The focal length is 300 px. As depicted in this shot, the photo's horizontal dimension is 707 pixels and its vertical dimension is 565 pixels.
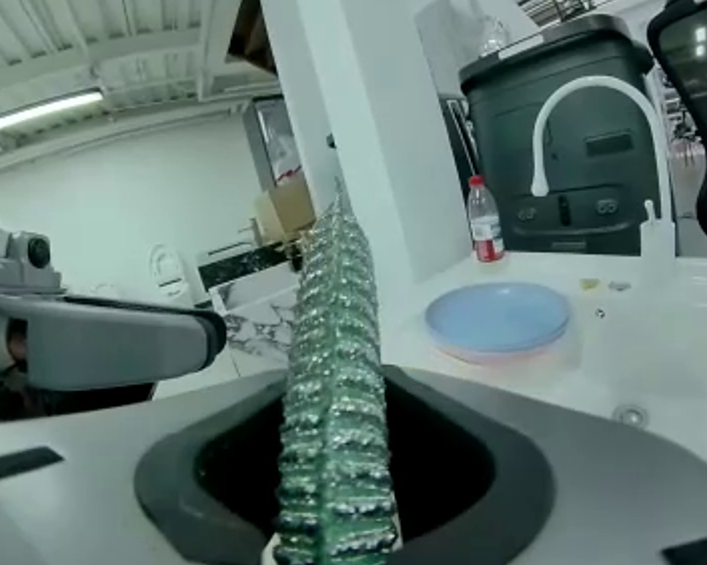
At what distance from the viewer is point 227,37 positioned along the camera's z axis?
1.988 meters

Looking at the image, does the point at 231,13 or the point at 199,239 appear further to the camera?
the point at 199,239

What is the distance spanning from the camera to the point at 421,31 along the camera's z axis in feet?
5.657

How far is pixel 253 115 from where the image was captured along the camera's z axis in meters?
2.206

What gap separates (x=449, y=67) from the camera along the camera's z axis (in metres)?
1.710

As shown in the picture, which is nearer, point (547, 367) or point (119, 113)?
point (547, 367)

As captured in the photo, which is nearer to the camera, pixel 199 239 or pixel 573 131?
pixel 573 131

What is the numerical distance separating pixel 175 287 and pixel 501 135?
3.859 metres

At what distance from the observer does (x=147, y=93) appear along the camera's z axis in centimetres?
275.7

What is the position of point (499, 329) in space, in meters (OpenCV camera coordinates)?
(0.253, 0.088, 0.508)

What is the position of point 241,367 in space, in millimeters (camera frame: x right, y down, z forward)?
(-323, 256, 861)

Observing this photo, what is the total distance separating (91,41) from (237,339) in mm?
2939

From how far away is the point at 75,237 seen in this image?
2916mm

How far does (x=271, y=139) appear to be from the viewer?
87.58 inches

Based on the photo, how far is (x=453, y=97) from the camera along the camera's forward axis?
3.787ft

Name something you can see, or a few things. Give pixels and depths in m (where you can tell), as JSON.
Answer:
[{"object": "red-capped bottle", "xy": [485, 219], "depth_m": 0.618}, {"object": "light blue plate", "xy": [499, 317], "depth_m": 0.541}, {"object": "green textured scrubber", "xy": [335, 385]}, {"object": "white faucet", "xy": [659, 237]}]

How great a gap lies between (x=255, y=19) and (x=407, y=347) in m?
3.018

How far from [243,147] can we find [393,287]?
379.9cm
